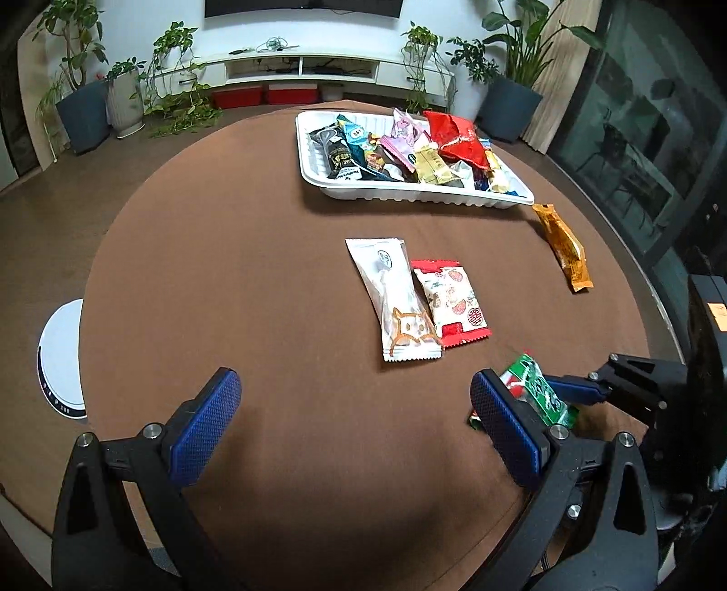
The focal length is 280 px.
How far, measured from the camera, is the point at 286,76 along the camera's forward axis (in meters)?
1.394

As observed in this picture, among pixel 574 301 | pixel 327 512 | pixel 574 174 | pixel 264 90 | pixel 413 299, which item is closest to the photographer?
pixel 327 512

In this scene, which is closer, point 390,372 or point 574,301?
point 390,372

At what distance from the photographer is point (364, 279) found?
0.208 metres

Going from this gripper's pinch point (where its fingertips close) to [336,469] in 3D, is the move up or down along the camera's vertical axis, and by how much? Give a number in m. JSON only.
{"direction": "down", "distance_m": 0.070}

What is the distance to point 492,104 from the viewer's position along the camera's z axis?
5.324 feet

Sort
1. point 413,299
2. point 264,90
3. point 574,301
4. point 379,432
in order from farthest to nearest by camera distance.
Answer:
point 264,90 > point 574,301 > point 413,299 > point 379,432

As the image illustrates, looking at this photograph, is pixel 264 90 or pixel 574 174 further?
pixel 574 174

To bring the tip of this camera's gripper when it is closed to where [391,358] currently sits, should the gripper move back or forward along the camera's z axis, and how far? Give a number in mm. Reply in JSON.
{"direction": "forward", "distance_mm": 34}

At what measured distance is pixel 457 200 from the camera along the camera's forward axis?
285mm

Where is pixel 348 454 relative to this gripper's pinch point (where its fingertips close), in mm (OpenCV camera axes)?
(-4, 63, 17)

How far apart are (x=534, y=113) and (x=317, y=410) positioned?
2.776 m

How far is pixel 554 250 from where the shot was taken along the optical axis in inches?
11.25

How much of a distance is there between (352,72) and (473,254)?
191.7 cm

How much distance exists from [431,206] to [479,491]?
0.266 m

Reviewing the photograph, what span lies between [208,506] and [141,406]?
0.262 ft

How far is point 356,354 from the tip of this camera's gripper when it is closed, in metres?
0.057

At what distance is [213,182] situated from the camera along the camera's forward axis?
27.2 centimetres

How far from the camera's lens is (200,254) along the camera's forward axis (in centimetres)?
21.5

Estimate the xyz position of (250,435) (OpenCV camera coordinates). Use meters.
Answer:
(-0.063, 0.087, 0.145)

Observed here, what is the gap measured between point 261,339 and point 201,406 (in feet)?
0.349

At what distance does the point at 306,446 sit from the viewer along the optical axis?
14.7 centimetres

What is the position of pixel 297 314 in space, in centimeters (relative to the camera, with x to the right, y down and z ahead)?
(-4.1, 1.7, 19.8)

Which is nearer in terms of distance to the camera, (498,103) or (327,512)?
(327,512)

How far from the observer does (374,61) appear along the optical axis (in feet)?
4.496

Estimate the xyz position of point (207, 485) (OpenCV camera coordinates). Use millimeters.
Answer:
(-87, 116, 119)

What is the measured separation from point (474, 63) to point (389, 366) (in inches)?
85.94
